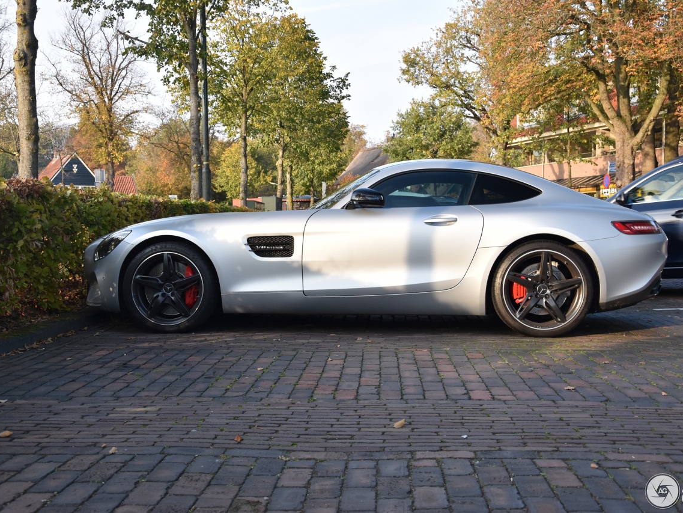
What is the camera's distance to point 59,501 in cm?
256

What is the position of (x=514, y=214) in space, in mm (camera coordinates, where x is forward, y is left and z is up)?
(5722, -1410, 343)

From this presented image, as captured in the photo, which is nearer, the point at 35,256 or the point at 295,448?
the point at 295,448

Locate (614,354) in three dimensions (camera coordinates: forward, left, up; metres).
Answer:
(5.04, -1.96, -0.70)

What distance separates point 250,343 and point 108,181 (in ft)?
150

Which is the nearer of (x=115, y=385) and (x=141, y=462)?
(x=141, y=462)

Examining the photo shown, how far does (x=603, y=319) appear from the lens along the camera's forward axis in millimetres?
6745

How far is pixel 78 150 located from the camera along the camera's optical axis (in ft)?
156

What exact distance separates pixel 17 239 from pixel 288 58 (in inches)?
1257

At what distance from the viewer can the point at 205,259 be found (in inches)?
234

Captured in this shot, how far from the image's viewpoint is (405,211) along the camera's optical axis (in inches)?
229

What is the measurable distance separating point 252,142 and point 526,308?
39806 mm

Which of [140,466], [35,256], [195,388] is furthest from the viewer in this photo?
[35,256]

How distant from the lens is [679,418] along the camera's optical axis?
349 cm

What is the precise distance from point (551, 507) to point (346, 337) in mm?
3472

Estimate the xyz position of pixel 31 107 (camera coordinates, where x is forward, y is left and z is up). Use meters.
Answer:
(10.26, 4.49, 2.15)

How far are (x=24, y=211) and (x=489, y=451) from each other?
4.58 meters

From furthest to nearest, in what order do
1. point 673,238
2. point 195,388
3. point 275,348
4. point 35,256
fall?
point 673,238, point 35,256, point 275,348, point 195,388

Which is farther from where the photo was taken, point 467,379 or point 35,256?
point 35,256

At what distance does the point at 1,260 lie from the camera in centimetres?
586

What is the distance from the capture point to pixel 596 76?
1111 inches

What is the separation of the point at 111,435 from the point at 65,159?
2587 inches

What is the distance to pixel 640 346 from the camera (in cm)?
536
